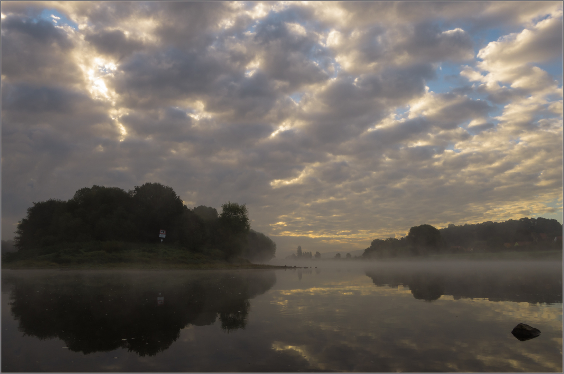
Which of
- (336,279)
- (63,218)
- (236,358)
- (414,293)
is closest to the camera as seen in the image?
(236,358)

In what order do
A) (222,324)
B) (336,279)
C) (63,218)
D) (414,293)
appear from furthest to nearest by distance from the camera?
(63,218) → (336,279) → (414,293) → (222,324)

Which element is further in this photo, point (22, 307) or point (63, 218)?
point (63, 218)

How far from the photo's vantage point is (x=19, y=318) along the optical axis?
13.6 m

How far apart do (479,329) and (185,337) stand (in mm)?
11548

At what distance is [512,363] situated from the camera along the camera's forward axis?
8555 millimetres

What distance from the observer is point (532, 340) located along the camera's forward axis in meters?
10.6

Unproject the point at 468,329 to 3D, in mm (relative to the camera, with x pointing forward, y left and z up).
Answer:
(11828, -7507, -5734)

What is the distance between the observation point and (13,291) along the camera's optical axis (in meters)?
23.4

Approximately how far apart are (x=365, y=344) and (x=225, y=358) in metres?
4.67

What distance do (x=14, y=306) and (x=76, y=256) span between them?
154 ft

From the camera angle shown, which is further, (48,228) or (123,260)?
(48,228)

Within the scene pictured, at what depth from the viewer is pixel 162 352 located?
30.5 ft

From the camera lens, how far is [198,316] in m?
14.5

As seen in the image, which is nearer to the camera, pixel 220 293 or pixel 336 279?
pixel 220 293

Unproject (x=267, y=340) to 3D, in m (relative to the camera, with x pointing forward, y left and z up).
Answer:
(10.53, 0.51, -5.49)

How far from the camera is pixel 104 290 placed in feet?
78.2

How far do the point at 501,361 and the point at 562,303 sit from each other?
14.3 meters

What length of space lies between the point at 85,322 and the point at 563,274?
2210 inches

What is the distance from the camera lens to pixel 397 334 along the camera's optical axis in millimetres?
11273

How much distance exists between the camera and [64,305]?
16875mm

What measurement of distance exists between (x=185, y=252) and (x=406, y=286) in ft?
188

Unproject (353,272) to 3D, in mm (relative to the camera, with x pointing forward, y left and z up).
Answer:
(61938, -15069, -18017)
